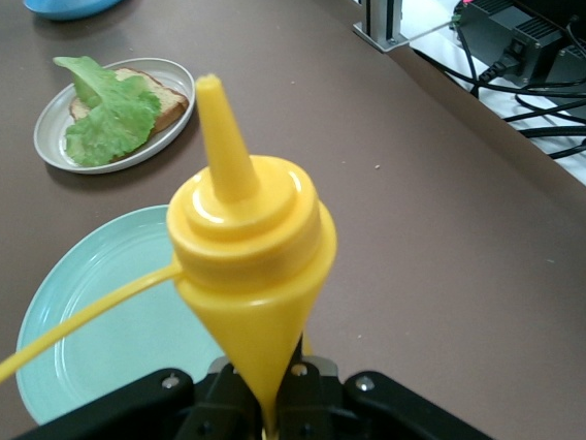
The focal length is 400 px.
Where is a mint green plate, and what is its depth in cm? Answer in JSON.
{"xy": [152, 333], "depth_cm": 32.6}
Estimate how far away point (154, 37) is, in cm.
61.7
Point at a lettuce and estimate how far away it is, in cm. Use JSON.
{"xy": [119, 122], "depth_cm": 44.2}
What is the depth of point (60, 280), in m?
0.349
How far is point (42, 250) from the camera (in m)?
0.398
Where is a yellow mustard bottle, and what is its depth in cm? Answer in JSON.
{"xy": [252, 232], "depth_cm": 8.9}
